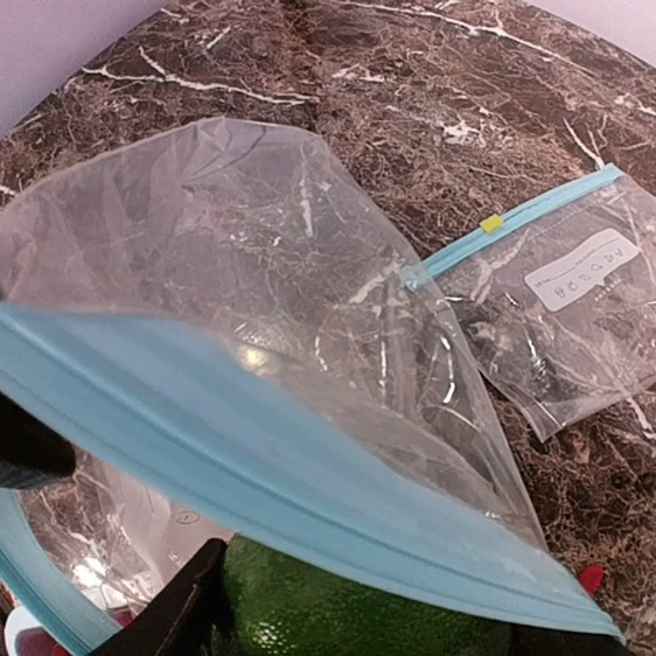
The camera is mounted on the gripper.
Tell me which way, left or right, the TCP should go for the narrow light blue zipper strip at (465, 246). Right.
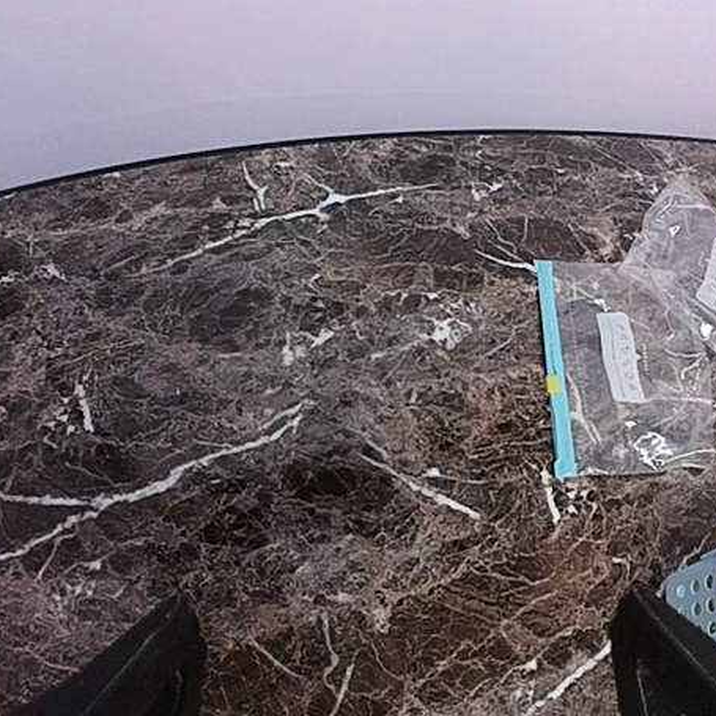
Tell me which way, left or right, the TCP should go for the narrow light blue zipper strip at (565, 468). Right.
